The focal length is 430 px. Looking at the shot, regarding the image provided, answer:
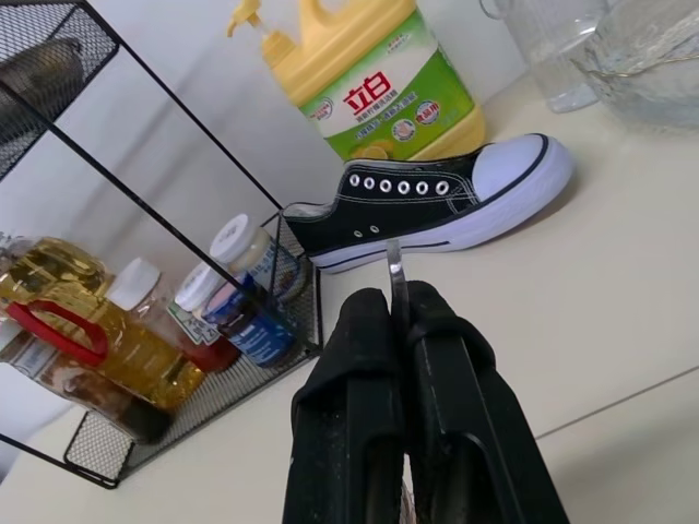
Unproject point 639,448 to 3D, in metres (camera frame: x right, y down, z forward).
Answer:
(0.129, 0.082, 0.187)

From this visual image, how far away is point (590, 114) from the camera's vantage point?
0.378 meters

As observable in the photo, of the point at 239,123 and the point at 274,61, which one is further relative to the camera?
the point at 239,123

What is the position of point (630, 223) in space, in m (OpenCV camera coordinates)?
(0.183, -0.025, 0.272)

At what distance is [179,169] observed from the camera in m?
0.572

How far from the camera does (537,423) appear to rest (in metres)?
0.224

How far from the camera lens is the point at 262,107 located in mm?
530

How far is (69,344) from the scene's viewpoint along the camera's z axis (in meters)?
0.448

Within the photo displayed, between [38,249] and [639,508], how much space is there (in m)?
0.524

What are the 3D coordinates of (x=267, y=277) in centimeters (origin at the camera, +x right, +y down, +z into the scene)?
(-8.4, 1.7, 46.6)

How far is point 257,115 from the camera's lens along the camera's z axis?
21.06 inches

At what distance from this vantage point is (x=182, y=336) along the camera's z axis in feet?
1.542

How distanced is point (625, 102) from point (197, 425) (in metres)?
0.479

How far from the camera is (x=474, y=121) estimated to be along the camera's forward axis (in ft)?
1.448

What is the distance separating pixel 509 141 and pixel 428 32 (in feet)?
0.477

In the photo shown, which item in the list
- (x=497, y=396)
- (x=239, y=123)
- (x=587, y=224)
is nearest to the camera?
(x=497, y=396)

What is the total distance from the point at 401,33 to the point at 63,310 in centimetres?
43.9

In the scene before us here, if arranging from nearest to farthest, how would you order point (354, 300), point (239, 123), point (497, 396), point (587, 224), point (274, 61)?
point (497, 396) → point (354, 300) → point (587, 224) → point (274, 61) → point (239, 123)

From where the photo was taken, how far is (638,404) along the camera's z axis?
0.199 m

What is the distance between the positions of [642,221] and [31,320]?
536 mm

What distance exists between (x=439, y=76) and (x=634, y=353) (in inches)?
12.12

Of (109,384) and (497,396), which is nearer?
(497,396)

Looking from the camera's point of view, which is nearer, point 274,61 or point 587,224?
point 587,224
